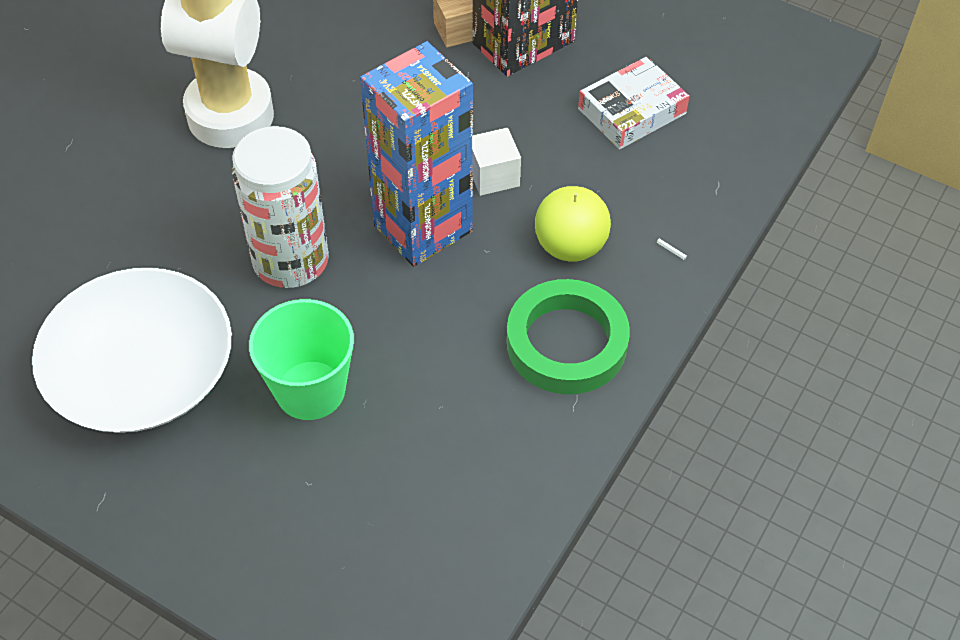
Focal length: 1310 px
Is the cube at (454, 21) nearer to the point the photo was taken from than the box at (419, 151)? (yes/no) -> No
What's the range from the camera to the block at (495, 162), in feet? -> 4.2
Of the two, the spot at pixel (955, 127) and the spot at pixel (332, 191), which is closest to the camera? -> spot at pixel (332, 191)
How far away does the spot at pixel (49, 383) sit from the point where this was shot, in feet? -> 3.7
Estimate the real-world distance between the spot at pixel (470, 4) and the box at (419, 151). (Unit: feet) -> 1.1
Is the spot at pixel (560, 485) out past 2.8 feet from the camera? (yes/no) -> Yes
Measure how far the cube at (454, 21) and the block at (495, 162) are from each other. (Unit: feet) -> 0.7
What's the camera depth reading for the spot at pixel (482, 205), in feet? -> 4.2
